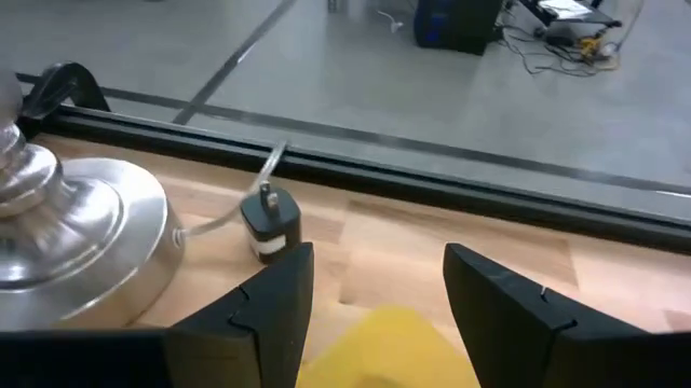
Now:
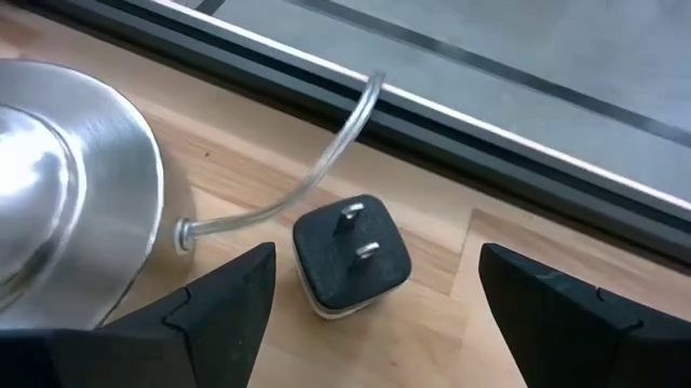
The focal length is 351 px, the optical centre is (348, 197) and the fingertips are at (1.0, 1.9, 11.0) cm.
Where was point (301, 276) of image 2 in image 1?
[247, 230]
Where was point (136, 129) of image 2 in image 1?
[153, 184]
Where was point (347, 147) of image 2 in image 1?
[269, 177]
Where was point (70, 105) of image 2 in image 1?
[120, 175]
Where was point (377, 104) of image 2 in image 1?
[284, 152]
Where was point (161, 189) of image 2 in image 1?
[165, 213]
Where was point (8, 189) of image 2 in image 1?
[86, 215]
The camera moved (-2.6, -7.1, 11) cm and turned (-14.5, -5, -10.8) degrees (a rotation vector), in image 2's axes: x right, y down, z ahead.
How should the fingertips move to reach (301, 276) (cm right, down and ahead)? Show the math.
Same point in image 1: (247, 230)
Lens distortion: small
Without the rotation = (247, 230) rotated by (14.5, 5, 10.8) degrees = (282, 125)
Shift in y = 125 - 276 = -151 px
Pixels from centre = 125 - 197 = -72 px
Depth = (focal length × move down - pixels from centre × move ahead) / shift = (351 × (-7.1) - (-72) × 11) / (-151) = (-2492.1 - (-792)) / (-151) = -1700.1 / (-151) = 11.3 cm
Right of the camera = (x - centre x) × depth / focal length = (301 - 348) × 11.3 / 351 = -1.5 cm
Down from the camera = (y - centre y) × depth / focal length = (276 - 197) × 11.3 / 351 = 2.5 cm
From the fingertips = (right, down, depth) - fingertips = (-1.5, 2.5, 11.3) - (1.0, 1.9, 11.0) = (-2.5, 0.6, 0.3) cm
Would the fingertips close on that exact spot? maybe
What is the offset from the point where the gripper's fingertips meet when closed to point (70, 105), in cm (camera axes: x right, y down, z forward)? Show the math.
Same point in image 1: (120, 175)
Lens distortion: small
Without the rotation = (120, 175) rotated by (14.5, 5, 10.8) degrees = (165, 45)
Shift in x = 165 - 70 = 95 px
Pixels from centre = 165 - 348 = -183 px
Depth = (focal length × move right - pixels from centre × move ahead) / shift = (351 × (-2.6) - (-183) × 11) / 95 = (-912.6 - (-2013)) / 95 = 1100.4 / 95 = 11.6 cm
Right of the camera = (x - centre x) × depth / focal length = (70 - 348) × 11.6 / 351 = -9.2 cm
Down from the camera = (y - centre y) × depth / focal length = (105 - 197) × 11.6 / 351 = -3.0 cm
From the fingertips = (right, down, depth) - fingertips = (-9.2, -3.0, 11.6) - (1.0, 1.9, 11.0) = (-10.2, -4.9, 0.6) cm
Would the fingertips close on that exact spot? no
